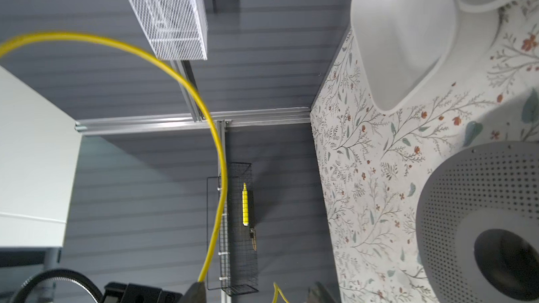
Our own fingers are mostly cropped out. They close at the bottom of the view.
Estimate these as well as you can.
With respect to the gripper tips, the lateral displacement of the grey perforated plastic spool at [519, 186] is 215 mm to the right.
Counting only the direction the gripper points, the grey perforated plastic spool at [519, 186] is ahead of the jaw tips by 92 mm.
